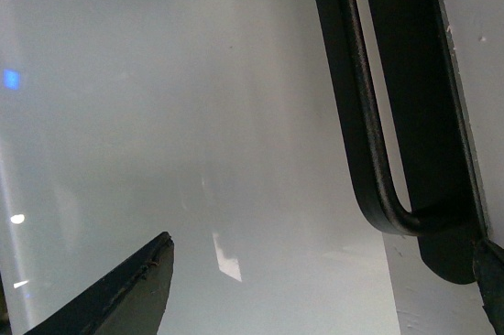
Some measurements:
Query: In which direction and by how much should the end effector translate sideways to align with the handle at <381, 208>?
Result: About 1.8cm to the right.
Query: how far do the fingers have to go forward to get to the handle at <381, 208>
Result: Around 1.2cm to go.
